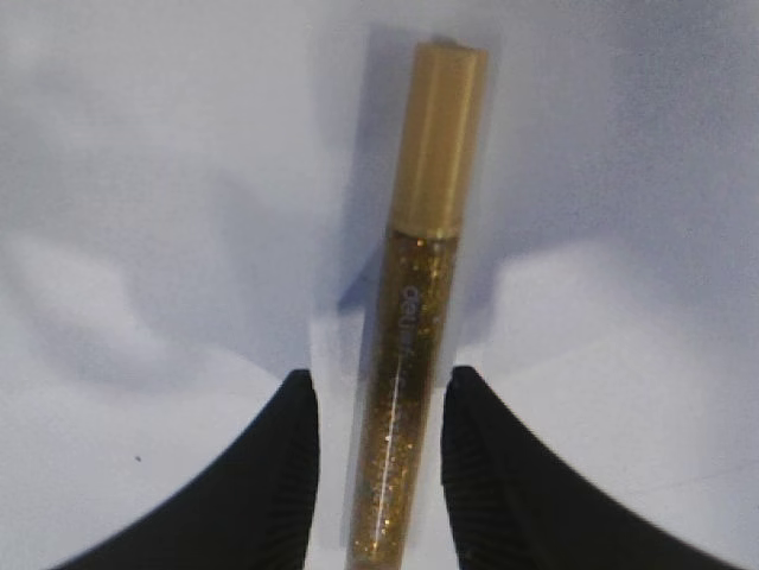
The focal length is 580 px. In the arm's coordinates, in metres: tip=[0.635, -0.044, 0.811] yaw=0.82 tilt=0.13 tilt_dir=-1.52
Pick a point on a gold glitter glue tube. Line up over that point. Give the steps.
Gold glitter glue tube: at (410, 355)
Going straight down, the gripper lands at: (377, 375)
Error right in the image ≈ 0.007 m
Error up in the image ≈ 0.006 m
Image right, in the arm's axes = (cos(yaw), sin(yaw)) = (cos(0.82), sin(0.82)) = (0.682, 0.731)
Image up, in the arm's axes = (-sin(yaw), cos(yaw)) = (-0.731, 0.682)
Move = error right × image right + error up × image up = 0.007 × (0.682, 0.731) + 0.006 × (-0.731, 0.682) = (0.000, 0.009) m
New position = tip + move = (0.635, -0.044) + (0.000, 0.009) = (0.635, -0.035) m
Distance to move = √(0.000² + 0.009²) = 0.009 m
Already lined up (within 0.02 m)? 0.009 < 0.02, so yes
